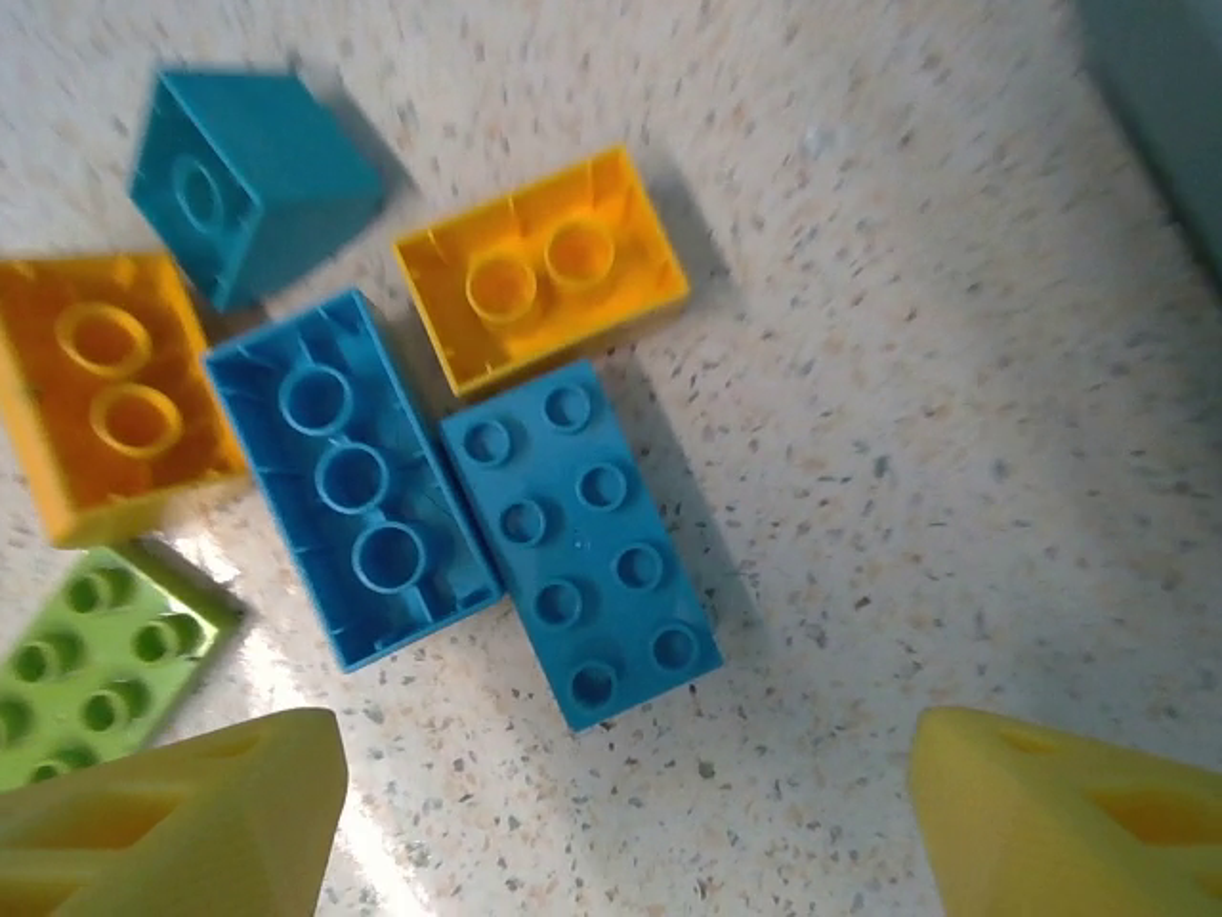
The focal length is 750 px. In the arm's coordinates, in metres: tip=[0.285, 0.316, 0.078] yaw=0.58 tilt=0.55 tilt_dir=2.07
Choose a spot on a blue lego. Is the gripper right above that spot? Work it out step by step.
Blue lego: pixel (579, 543)
Spot straight below the gripper: (611, 676)
Gap right in the image ≈ -0.006 m
Gap up in the image ≈ 0.024 m
Image right, in the arm's axes = (cos(yaw), sin(yaw)) = (cos(0.58), sin(0.58)) = (0.836, 0.548)
Image up, in the arm's axes = (-sin(yaw), cos(yaw)) = (-0.548, 0.836)
Move = gap right · image right + gap up · image up = -0.006 · (0.836, 0.548) + 0.024 · (-0.548, 0.836) = (-0.018, 0.017) m
Goal = tip + move = (0.285, 0.316) + (-0.018, 0.017) = (0.267, 0.333) m
Length of the move = √((-0.018)² + 0.017²) = 0.025 m
Lined up (within 0.02 m)? 0.025 ≥ 0.02, so no
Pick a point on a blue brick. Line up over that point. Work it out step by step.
Blue brick: pixel (252, 186)
Spot straight below the gripper: (611, 676)
Gap right in the image ≈ -0.062 m
Gap up in the image ≈ 0.087 m
Image right, in the arm's axes = (cos(yaw), sin(yaw)) = (cos(0.58), sin(0.58)) = (0.836, 0.548)
Image up, in the arm's axes = (-sin(yaw), cos(yaw)) = (-0.548, 0.836)
Move = gap right · image right + gap up · image up = -0.062 · (0.836, 0.548) + 0.087 · (-0.548, 0.836) = (-0.100, 0.039) m
Goal = tip + move = (0.285, 0.316) + (-0.100, 0.039) = (0.185, 0.355) m
Length of the move = √((-0.100)² + 0.039²) = 0.107 m
Lined up before moving (within 0.02 m)? 0.107 ≥ 0.02, so no
